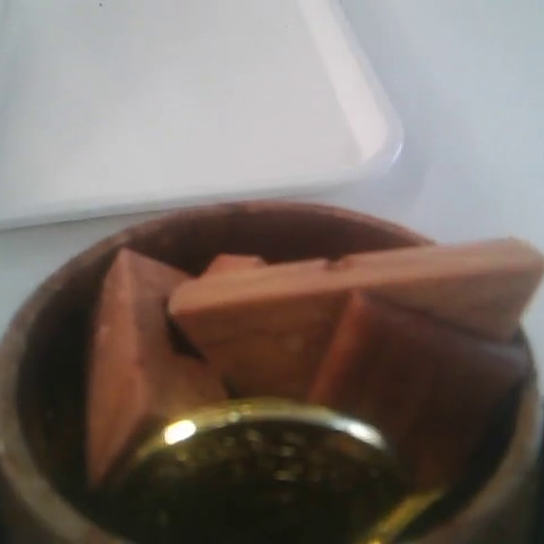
Distance-wise, which is closer to the fingertips: the wooden cup or the white tray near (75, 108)?
=> the wooden cup
